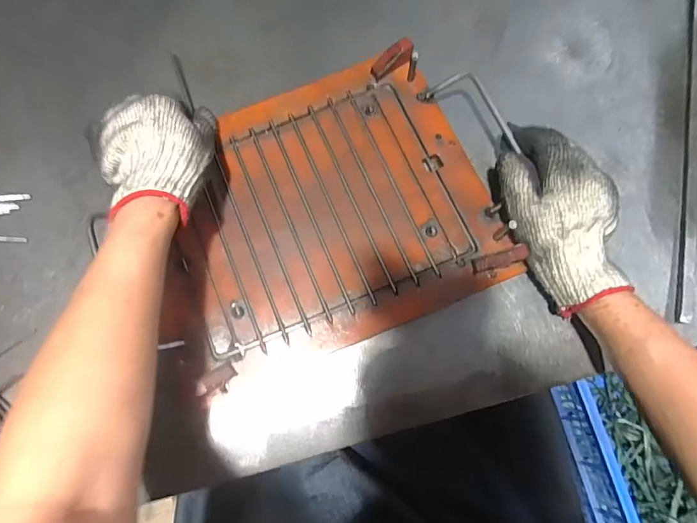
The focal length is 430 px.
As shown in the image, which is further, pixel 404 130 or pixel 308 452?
pixel 404 130

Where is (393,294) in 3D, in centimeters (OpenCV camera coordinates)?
(3.8, 2.8, 37.0)

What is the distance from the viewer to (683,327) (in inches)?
14.93

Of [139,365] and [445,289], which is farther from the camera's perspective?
[445,289]

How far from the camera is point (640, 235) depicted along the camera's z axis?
40.1 centimetres

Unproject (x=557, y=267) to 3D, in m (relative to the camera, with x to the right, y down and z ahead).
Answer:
(0.162, 0.005, 0.344)

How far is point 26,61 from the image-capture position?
1.414ft

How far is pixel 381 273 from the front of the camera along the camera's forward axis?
373 mm

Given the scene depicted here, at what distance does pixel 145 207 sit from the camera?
28.7 cm

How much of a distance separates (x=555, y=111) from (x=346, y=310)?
28.6cm

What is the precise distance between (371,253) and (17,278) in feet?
1.070

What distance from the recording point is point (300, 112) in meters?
0.412

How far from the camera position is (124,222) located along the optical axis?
28.5cm

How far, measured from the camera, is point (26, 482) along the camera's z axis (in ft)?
0.608

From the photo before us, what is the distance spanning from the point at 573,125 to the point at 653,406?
10.32 inches

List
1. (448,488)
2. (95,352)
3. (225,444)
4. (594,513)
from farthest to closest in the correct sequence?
(594,513)
(448,488)
(225,444)
(95,352)

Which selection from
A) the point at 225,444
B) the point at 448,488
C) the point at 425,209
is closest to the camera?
the point at 225,444

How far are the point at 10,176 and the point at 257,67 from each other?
0.273m

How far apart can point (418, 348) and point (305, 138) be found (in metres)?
0.220

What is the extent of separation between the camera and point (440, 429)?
0.456 meters

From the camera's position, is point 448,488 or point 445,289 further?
point 448,488

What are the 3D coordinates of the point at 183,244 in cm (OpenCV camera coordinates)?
(-14.9, -1.5, 37.5)

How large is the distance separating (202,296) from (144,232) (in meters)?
0.101
